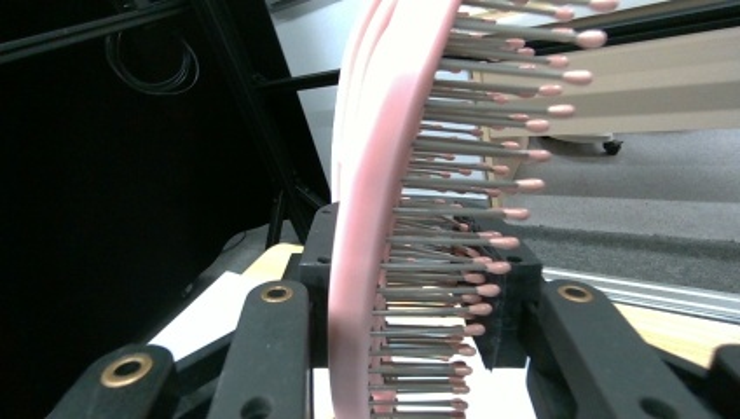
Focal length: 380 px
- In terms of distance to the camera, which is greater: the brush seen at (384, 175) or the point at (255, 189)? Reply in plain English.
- The point at (255, 189) is further.
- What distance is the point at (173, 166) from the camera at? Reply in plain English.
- Somewhere near 4.4 ft.
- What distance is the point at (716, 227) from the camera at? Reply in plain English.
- About 3.8 ft from the camera.
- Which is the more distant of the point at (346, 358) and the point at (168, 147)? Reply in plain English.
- Farther: the point at (168, 147)
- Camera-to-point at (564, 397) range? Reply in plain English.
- It's roughly 0.2 ft from the lens.
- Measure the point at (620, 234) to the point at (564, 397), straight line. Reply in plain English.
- Roughly 4.7 ft in a straight line.
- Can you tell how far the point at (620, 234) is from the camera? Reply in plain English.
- It's 4.1 ft away.
